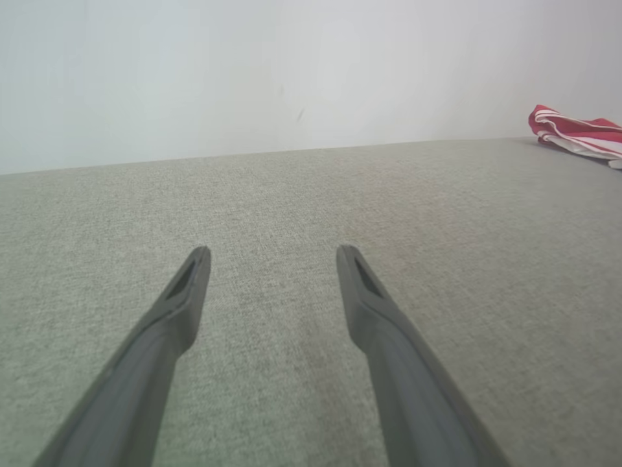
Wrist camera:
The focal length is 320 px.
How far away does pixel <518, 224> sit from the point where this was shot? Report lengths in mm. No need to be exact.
Maybe 215 mm.
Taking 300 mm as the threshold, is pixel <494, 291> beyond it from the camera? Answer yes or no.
No.
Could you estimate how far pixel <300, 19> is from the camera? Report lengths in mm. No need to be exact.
It's roughly 417 mm from the lens.
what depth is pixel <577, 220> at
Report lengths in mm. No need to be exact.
Roughly 233 mm from the viewpoint.
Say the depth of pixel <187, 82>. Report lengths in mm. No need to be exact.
I'd estimate 392 mm.
